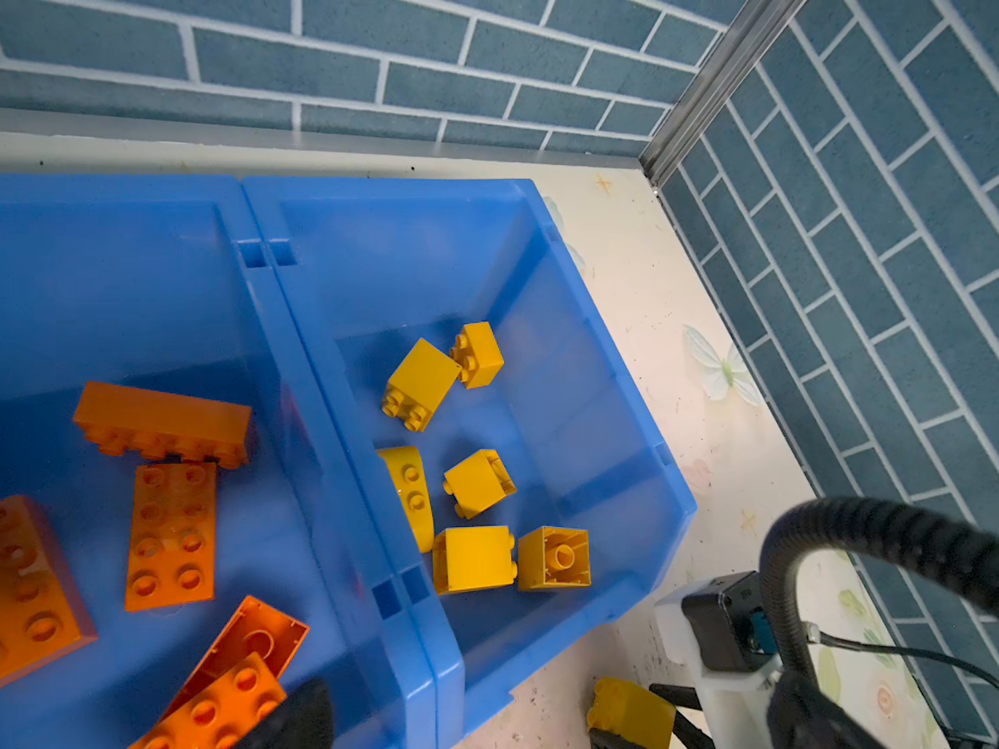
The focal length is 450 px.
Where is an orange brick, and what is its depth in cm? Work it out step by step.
Position in the image: (155, 422)
Endpoints: (157, 459), (168, 393)
Span in pixels = sqrt((168 - 157)**2 + (459 - 393)**2) = 67 px
True span ~ 3.1 cm
Depth = focal length * true span / span in pixels = 450 * 3.1 / 67 = 20.8 cm
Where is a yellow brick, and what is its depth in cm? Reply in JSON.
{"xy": [470, 550], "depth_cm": 25.5}
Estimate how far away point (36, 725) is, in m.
0.177
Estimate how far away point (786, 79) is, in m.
0.454
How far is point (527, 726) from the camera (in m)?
0.268
